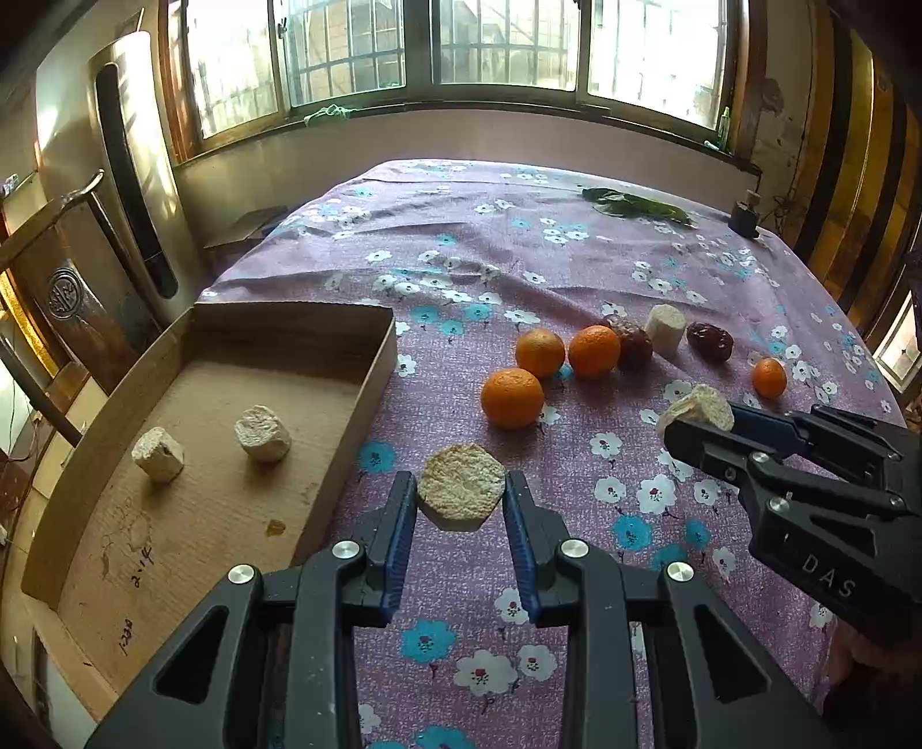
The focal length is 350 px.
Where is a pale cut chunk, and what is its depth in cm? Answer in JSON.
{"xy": [462, 482], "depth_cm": 11.5}
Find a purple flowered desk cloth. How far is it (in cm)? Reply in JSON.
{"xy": [478, 253], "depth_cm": 34.4}
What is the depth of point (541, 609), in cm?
6.5
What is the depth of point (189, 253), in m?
1.334
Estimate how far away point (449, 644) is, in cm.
12.7
